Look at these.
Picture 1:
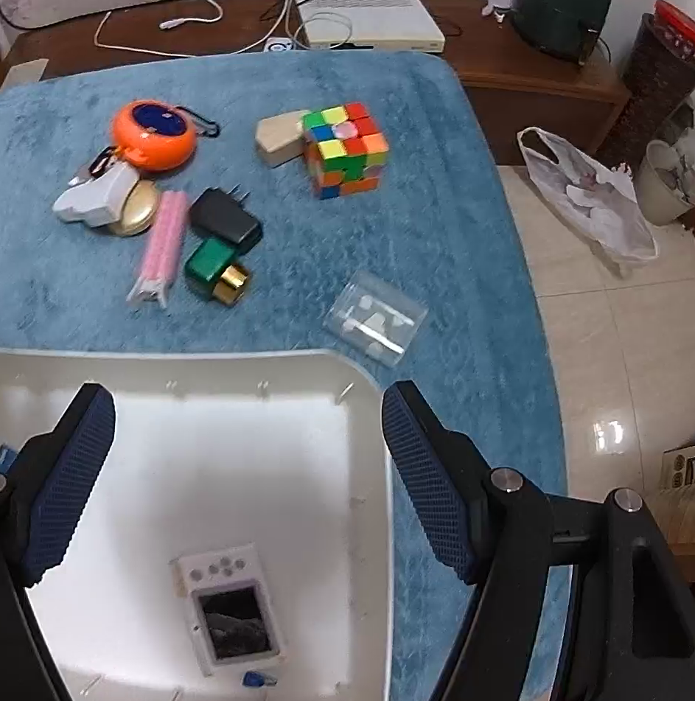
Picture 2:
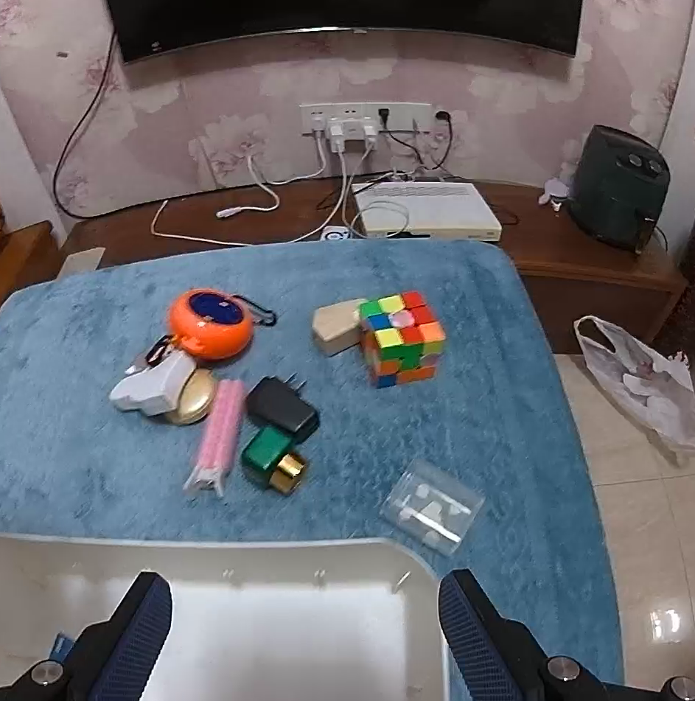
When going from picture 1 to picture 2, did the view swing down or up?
up
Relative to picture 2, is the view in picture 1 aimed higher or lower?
lower
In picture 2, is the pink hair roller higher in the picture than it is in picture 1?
no
